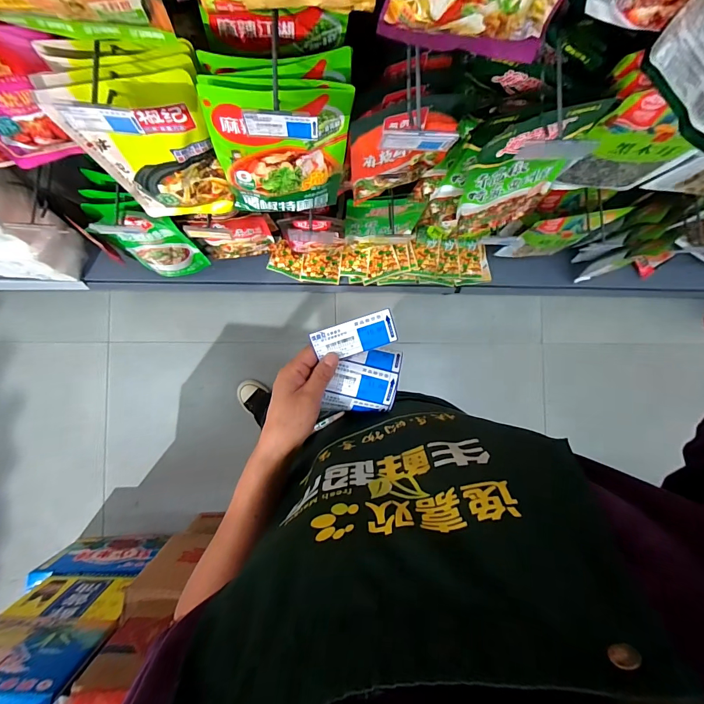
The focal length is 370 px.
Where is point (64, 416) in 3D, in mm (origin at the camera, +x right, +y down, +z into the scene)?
(-871, 196, 1127)

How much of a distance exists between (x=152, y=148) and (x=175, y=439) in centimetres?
93.7

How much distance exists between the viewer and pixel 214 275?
1215 mm

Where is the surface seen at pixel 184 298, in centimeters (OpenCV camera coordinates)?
(-55.9, -18.0, 123.9)

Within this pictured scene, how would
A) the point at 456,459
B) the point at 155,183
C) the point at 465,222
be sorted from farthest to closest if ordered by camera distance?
the point at 465,222 > the point at 155,183 > the point at 456,459

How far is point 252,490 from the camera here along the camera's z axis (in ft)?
1.195

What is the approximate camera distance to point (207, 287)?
124.9 cm

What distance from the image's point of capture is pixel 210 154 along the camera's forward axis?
23.63 inches

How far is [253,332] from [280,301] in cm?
14.4

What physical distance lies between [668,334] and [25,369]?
213.3 centimetres

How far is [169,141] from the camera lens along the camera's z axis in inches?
21.59

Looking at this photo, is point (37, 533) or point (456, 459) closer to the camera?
point (456, 459)

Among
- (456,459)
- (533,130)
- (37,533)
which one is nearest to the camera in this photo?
(456,459)

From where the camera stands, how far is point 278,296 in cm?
127.6

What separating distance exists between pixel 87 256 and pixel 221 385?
54.8cm

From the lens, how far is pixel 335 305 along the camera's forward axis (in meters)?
1.339

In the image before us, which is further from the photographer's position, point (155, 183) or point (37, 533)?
point (37, 533)

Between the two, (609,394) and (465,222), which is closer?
(465,222)

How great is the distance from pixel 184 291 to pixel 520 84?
1.073m

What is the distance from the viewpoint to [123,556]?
1054 mm

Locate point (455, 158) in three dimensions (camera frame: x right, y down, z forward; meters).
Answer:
(0.171, -0.321, 0.615)

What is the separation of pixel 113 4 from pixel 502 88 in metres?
0.526

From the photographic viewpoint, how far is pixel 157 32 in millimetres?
397
